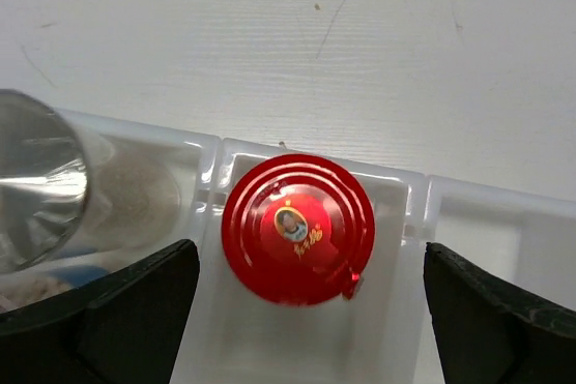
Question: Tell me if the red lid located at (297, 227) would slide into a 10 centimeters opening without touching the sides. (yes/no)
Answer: yes

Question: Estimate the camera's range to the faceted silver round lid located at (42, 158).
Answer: 14.4 centimeters

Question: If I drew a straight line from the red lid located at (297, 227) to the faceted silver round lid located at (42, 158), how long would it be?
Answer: 9.6 centimeters

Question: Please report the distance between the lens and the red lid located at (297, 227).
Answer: 16.7 centimeters

